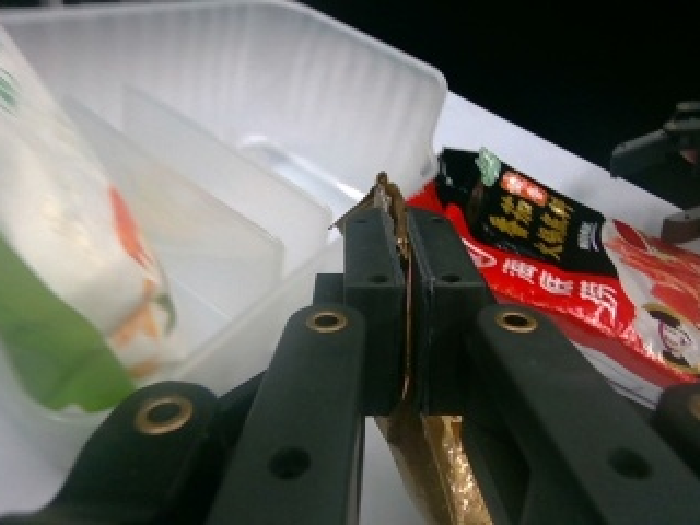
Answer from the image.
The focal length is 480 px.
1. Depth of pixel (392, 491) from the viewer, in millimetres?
Pixel (392, 491) sits about 179 millimetres away.
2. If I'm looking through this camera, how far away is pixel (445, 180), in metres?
I'd estimate 0.288 metres.
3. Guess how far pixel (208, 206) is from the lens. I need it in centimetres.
Depth: 18.4 centimetres.
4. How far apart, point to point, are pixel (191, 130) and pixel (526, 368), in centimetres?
I get 19.1 centimetres.
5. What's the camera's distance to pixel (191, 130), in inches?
Close to 8.3 inches.
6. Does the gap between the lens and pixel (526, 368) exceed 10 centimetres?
No.
